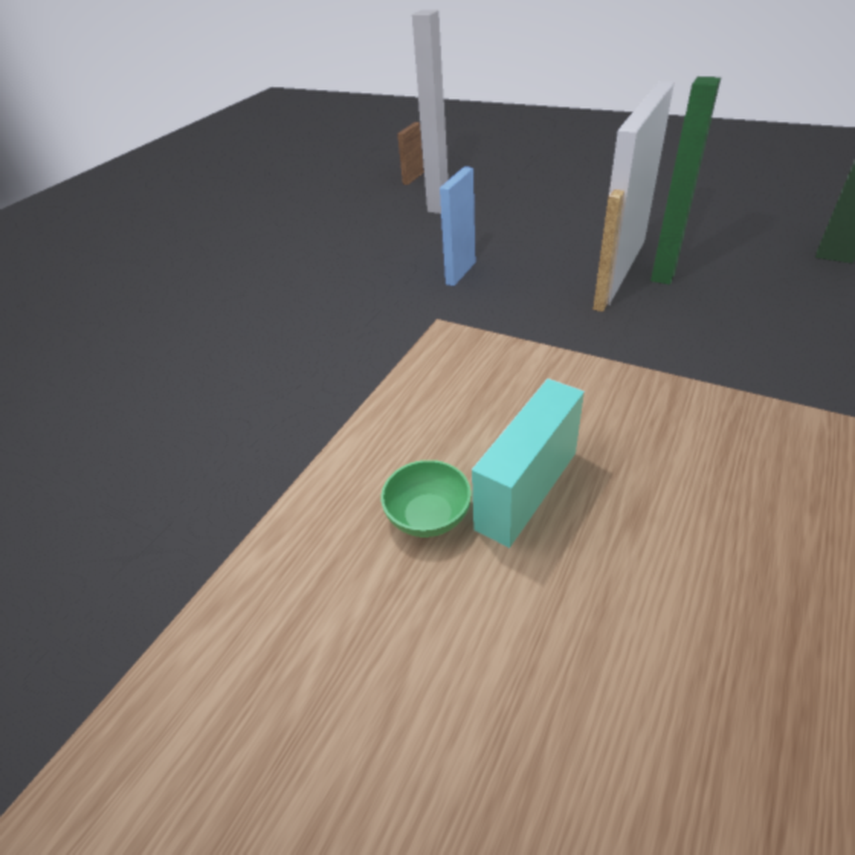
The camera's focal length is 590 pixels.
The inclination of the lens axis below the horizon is 44°.
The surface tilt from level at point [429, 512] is 0°.
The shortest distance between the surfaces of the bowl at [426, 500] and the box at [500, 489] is 1.2 centimetres.
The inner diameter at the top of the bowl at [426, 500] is 13.8 centimetres.
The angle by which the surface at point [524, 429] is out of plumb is 90°.
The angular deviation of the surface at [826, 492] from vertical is 90°.
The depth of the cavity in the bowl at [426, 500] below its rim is 5.0 centimetres.
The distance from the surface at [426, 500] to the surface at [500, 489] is 19.9 centimetres.
